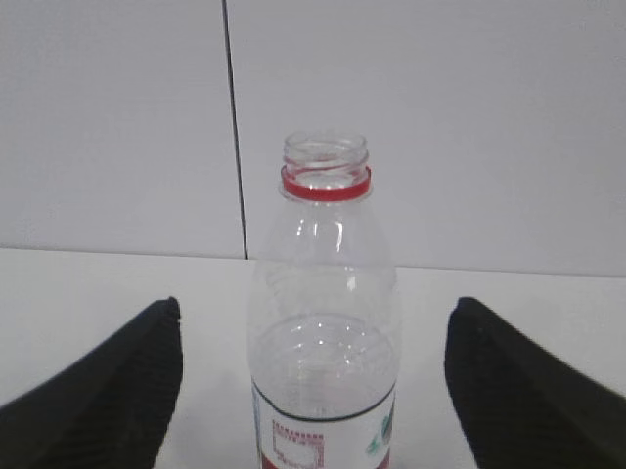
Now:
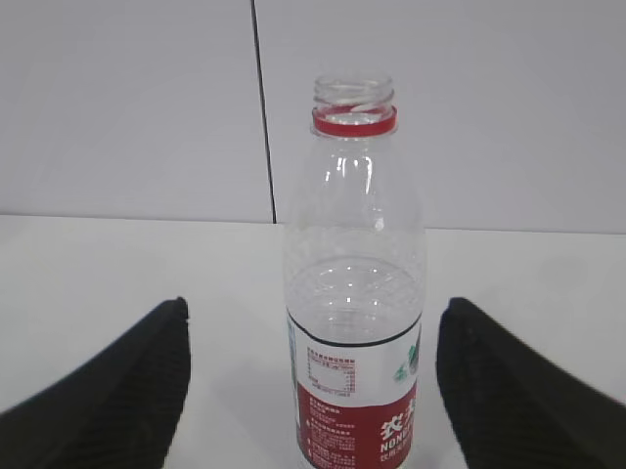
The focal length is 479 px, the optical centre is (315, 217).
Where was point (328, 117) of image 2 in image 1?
[298, 179]
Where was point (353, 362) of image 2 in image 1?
[322, 437]
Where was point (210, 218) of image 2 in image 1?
[178, 252]
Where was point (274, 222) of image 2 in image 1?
[245, 257]
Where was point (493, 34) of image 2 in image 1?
[466, 78]
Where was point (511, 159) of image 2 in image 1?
[483, 200]
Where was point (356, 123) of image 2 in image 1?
[328, 187]
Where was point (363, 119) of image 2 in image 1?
[335, 184]
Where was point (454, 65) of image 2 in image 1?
[428, 107]
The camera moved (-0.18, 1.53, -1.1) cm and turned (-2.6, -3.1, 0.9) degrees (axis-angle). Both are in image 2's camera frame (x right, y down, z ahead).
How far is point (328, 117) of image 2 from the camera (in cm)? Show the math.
In image 1: (298, 179)
Lens distortion: small
With the camera's turn undone = (298, 179) rotated by (2.6, 3.1, -0.9) degrees = (323, 157)
Shift in y = 157 - 117 = 40 px
Pixels from centre = 157 - 217 = -60 px
Depth = (focal length * move down - pixels from centre * move ahead) / shift = (479 * 1.53 - (-60) * (-1.1)) / 40 = (732.87 - 66) / 40 = 666.87 / 40 = 16.7 cm
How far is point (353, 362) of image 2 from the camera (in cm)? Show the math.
In image 1: (322, 437)
Lens distortion: small
With the camera's turn undone = (322, 437) rotated by (2.6, 3.1, -0.9) degrees = (351, 411)
Shift in y = 411 - 362 = 49 px
Pixels from centre = 411 - 217 = 194 px
Depth = (focal length * move down - pixels from centre * move ahead) / shift = (479 * 1.53 - 194 * (-1.1)) / 49 = (732.87 - (-213.4)) / 49 = 946.27 / 49 = 19.3 cm
